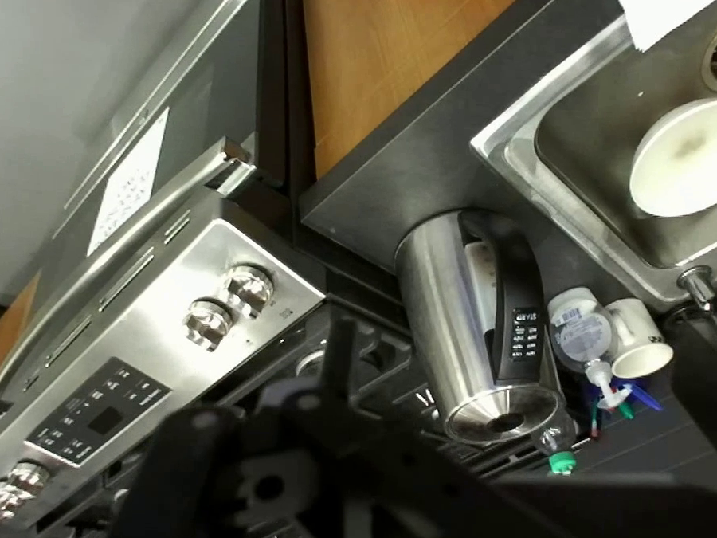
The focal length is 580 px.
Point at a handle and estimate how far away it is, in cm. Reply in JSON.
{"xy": [520, 312], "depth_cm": 49.6}
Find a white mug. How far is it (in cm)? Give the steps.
Pixel: (640, 351)
Opposite edges: (636, 299), (644, 376)
Size in pixels = sqrt((644 - 636)^2 + (376 - 299)^2) = 77 px
Actual size ≈ 10.8 cm
Depth = focal length * actual size / size in pixels = 580 * 10.8 / 77 = 81.4 cm
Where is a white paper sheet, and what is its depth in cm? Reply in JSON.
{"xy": [655, 25], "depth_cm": 49.2}
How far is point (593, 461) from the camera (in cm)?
95.4
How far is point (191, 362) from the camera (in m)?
0.682
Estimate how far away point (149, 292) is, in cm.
59.8
